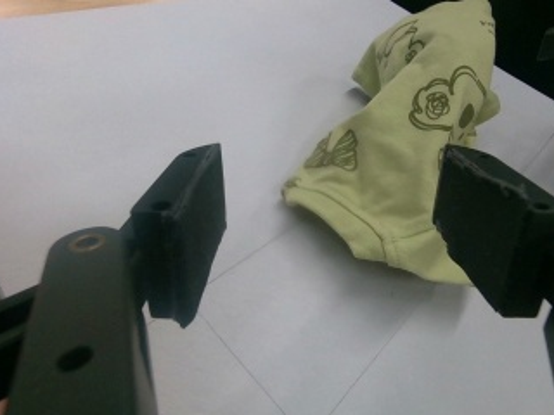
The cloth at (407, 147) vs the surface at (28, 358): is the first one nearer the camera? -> no
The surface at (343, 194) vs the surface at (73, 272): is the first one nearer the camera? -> no
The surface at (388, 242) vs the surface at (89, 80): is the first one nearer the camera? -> yes
